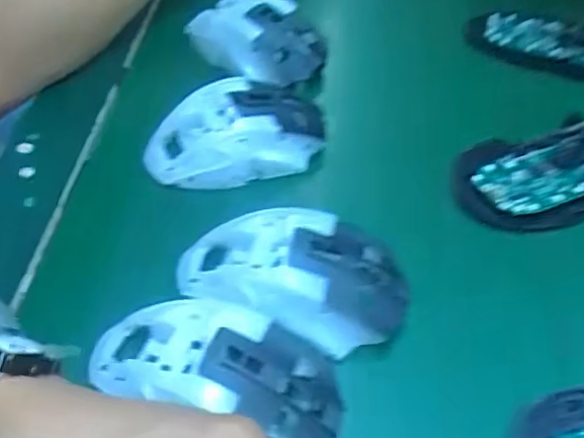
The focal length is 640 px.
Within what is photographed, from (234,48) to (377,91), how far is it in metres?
0.510

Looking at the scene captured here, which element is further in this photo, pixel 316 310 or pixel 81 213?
pixel 81 213

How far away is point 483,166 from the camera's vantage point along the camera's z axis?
0.406m

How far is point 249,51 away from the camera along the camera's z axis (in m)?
0.459

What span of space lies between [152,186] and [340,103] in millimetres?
594

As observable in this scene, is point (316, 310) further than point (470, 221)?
No

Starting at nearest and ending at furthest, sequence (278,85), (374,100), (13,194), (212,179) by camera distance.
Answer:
(212,179)
(278,85)
(13,194)
(374,100)

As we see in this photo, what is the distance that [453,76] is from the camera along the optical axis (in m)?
0.914

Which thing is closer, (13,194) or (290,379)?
(290,379)

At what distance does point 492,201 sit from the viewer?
39.0 centimetres

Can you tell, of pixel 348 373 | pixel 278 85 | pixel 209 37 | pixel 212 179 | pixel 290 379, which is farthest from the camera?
pixel 209 37

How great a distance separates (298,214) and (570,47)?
0.976 feet

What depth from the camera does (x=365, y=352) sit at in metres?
0.319

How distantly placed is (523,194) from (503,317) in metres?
0.083

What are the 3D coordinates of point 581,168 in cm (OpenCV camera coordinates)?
(17.6, -3.1, 41.1)

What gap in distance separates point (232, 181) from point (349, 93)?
57.9cm

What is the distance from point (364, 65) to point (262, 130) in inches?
21.38

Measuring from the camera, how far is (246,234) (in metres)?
0.334

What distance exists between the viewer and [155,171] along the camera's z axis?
390 millimetres

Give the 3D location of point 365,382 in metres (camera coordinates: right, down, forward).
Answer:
(0.034, 0.078, 0.307)

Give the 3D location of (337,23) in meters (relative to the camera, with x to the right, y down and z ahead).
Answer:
(0.056, -0.246, 0.818)

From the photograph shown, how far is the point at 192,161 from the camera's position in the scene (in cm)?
37.8

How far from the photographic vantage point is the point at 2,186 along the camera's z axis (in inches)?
24.21
